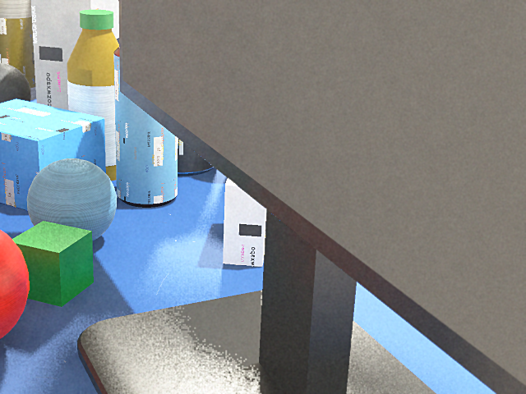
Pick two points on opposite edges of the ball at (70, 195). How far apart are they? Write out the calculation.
Real size ~ 6.5 cm
Edges: (30, 185), (116, 208)
Size in the image = sqrt((116 - 30)**2 + (208 - 185)**2) = 89 px
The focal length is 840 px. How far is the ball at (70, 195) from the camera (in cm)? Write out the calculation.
Depth = focal length * real size / size in the image = 840 * 6.5 / 89 = 61.3 cm
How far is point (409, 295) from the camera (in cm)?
32.2
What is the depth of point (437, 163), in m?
0.296
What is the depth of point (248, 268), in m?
0.623
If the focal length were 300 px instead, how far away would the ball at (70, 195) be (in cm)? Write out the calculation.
Depth = focal length * real size / size in the image = 300 * 6.5 / 89 = 21.9 cm
